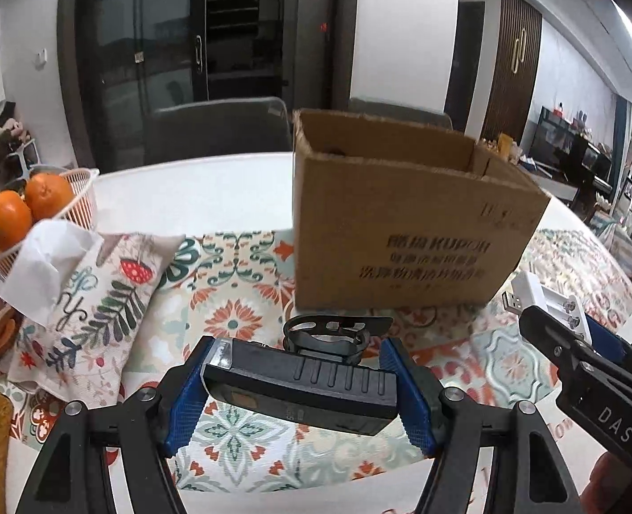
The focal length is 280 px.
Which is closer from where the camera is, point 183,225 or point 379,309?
point 379,309

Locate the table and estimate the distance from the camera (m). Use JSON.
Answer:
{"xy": [196, 185], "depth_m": 0.443}

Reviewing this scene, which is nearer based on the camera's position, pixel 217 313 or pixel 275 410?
pixel 275 410

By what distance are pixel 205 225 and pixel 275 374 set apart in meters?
0.311

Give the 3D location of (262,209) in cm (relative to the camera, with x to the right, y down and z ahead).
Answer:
(-7.7, -6.9, 38.9)

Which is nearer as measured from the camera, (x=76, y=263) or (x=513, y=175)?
(x=76, y=263)

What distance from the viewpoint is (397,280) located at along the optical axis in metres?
0.234

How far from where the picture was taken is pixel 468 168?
308 mm

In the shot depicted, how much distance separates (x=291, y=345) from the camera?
0.102m

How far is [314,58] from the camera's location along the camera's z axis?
4.060 feet

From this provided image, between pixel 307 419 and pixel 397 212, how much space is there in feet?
0.474

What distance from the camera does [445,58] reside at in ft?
3.611

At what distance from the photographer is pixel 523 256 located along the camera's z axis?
36.3 centimetres

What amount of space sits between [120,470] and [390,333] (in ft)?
0.875

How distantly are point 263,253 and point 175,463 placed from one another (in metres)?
0.238

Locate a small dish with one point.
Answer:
(2, 334)

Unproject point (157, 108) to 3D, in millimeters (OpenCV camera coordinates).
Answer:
(-840, -820, 1142)

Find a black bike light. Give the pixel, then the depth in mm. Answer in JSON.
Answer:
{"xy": [303, 388], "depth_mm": 82}

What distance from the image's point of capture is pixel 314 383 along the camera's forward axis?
0.275 feet

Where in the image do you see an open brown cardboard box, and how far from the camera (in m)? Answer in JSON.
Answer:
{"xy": [396, 229], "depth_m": 0.194}

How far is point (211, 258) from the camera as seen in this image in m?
0.302
